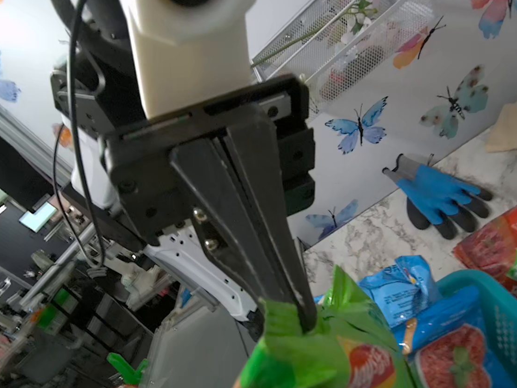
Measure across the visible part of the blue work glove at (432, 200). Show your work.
Physical span: about 11.7 cm
Opposite edges: (420, 229), (444, 173)
Span in the image = sqrt((444 - 420)^2 + (229 - 173)^2) = 61 px
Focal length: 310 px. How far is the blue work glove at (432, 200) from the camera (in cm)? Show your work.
Depth = focal length * physical span / span in the image = 310 * 11.7 / 61 = 59.5 cm
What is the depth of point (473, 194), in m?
0.548
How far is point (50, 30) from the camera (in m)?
0.546
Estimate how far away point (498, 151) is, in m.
0.586
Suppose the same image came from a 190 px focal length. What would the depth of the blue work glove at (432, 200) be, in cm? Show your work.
Depth = focal length * physical span / span in the image = 190 * 11.7 / 61 = 36.4 cm
